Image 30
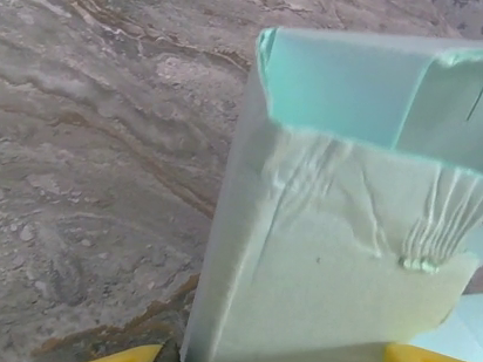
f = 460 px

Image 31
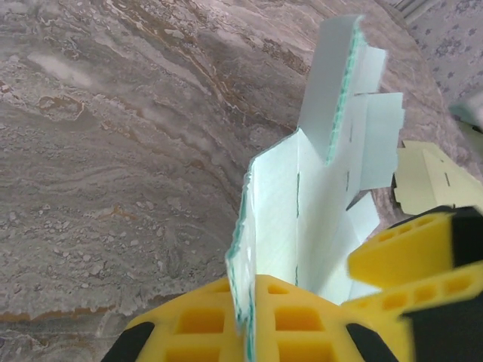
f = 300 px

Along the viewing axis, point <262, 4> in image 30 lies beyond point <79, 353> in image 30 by 20.5 cm.
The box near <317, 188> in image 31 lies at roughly 14.4 cm from the camera.
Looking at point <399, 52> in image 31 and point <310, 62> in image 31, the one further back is point <399, 52> in image 31.
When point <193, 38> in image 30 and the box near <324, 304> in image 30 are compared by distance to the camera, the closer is the box near <324, 304> in image 30.
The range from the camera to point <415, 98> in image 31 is 50.1 cm.
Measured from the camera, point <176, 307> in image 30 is 15.9 cm away.
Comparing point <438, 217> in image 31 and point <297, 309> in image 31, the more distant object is point <438, 217> in image 31.
